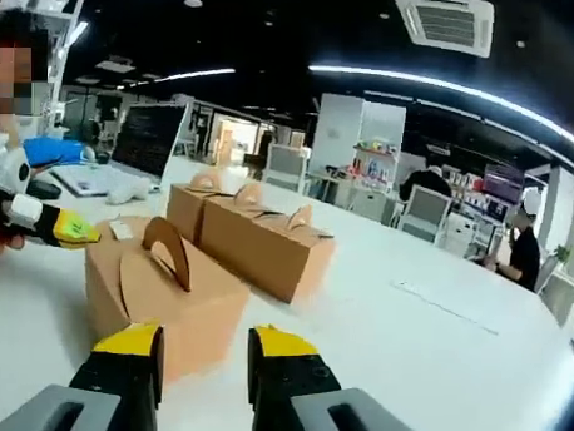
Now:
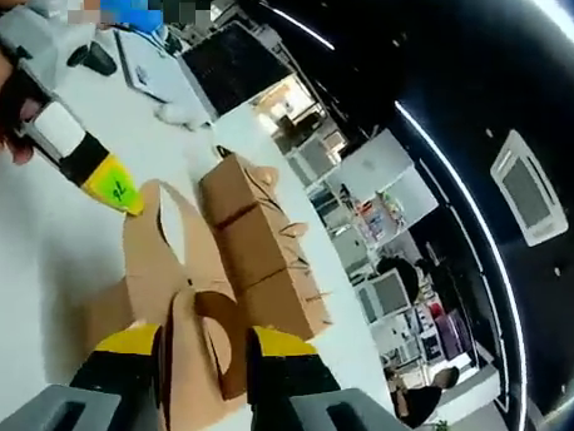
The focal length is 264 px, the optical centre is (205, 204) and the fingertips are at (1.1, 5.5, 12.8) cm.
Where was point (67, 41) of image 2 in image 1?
[12, 162]
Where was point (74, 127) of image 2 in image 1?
[34, 203]
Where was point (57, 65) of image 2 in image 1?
[12, 177]
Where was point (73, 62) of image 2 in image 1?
[22, 175]
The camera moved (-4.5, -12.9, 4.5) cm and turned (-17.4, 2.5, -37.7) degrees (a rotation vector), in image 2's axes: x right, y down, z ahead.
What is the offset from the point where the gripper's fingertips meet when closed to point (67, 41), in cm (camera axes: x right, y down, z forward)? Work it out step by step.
Same point in image 1: (12, 162)
Lens distortion: too large to triangulate
Depth by eye ≈ 14.0 cm
Right of the camera ≈ -9.7 cm
Down from the camera ≈ -11.4 cm
Offset = (right, down, depth) − fingertips = (-9.7, -11.4, 14.0) − (1.1, 5.5, 12.8) = (-10.8, -16.9, 1.2) cm
Would the fingertips close on that exact spot? no
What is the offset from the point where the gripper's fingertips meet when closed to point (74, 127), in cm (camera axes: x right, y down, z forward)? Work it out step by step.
Same point in image 1: (34, 203)
Lens distortion: too large to triangulate
Depth by eye ≈ 13.8 cm
Right of the camera ≈ -7.7 cm
Down from the camera ≈ -4.6 cm
Offset = (right, down, depth) − fingertips = (-7.7, -4.6, 13.8) − (1.1, 5.5, 12.8) = (-8.8, -10.1, 1.0) cm
Would the fingertips close on that exact spot? no
